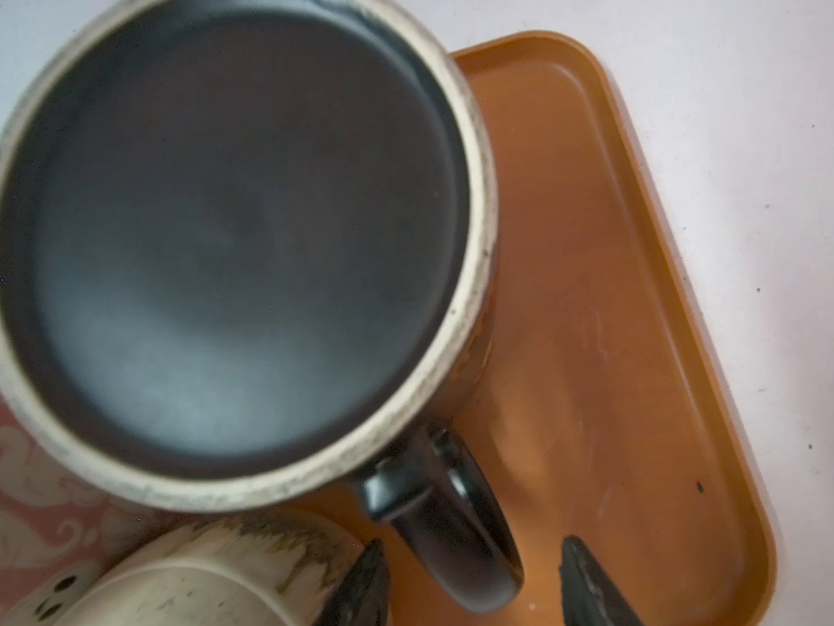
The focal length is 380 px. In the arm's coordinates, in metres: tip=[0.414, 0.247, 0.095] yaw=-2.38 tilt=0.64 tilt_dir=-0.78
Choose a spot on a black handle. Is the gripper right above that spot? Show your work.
Black handle: at (426, 491)
Going straight down, the gripper lands at: (462, 559)
Offset right in the picture ≈ -0.007 m
Offset up in the picture ≈ 0.019 m
Picture right, in the arm's axes = (cos(yaw), sin(yaw)) = (cos(-2.38), sin(-2.38)) = (-0.724, -0.690)
Picture up, in the arm's axes = (-sin(yaw), cos(yaw)) = (0.690, -0.724)
Move = offset right × picture right + offset up × picture up = -0.007 × (-0.724, -0.690) + 0.019 × (0.690, -0.724) = (0.018, -0.009) m
Goal = tip + move = (0.414, 0.247) + (0.018, -0.009) = (0.432, 0.238) m
Length of the move = √(0.018² + (-0.009)²) = 0.02012 m
Lined up (within 0.02 m)? 0.02012 ≥ 0.02, so no
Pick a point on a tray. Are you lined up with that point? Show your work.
Tray: at (594, 421)
Going straight down, the gripper lands at: (462, 559)
Offset right in the picture ≈ 0.057 m
Offset up in the picture ≈ 0.030 m
Picture right, in the arm's axes = (cos(yaw), sin(yaw)) = (cos(-2.38), sin(-2.38)) = (-0.724, -0.690)
Picture up, in the arm's axes = (-sin(yaw), cos(yaw)) = (0.690, -0.724)
Move = offset right × picture right + offset up × picture up = 0.057 × (-0.724, -0.690) + 0.030 × (0.690, -0.724) = (-0.021, -0.061) m
Goal = tip + move = (0.414, 0.247) + (-0.021, -0.061) = (0.393, 0.186) m
Length of the move = √((-0.021)² + (-0.061)²) = 0.065 m
Lined up (within 0.02 m)? 0.065 ≥ 0.02, so no
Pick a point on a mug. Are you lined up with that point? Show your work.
Mug: at (236, 219)
Going straight down, the gripper lands at: (462, 559)
Offset right in the picture ≈ -0.044 m
Offset up in the picture ≈ 0.070 m
Picture right, in the arm's axes = (cos(yaw), sin(yaw)) = (cos(-2.38), sin(-2.38)) = (-0.724, -0.690)
Picture up, in the arm's axes = (-sin(yaw), cos(yaw)) = (0.690, -0.724)
Move = offset right × picture right + offset up × picture up = -0.044 × (-0.724, -0.690) + 0.070 × (0.690, -0.724) = (0.080, -0.020) m
Goal = tip + move = (0.414, 0.247) + (0.080, -0.020) = (0.494, 0.227) m
Length of the move = √(0.080² + (-0.020)²) = 0.082 m
Lined up (within 0.02 m)? 0.082 ≥ 0.02, so no
